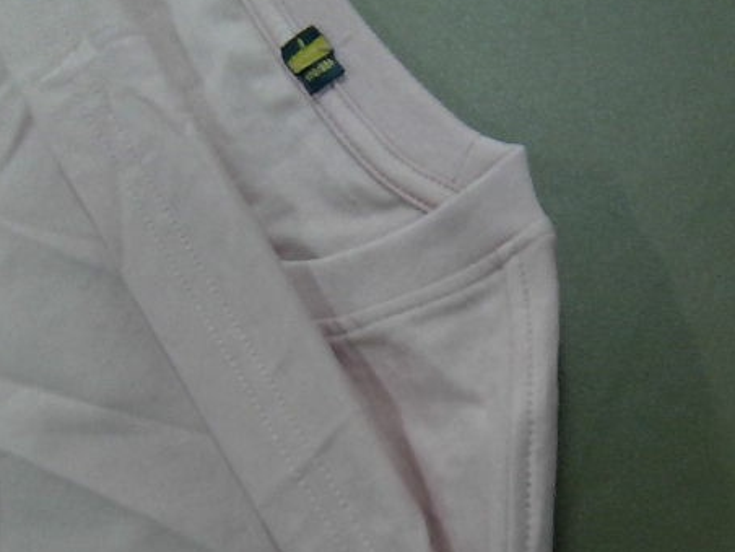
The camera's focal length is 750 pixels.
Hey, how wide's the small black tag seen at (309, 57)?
0.5in
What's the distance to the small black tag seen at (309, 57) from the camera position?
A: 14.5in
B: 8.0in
B
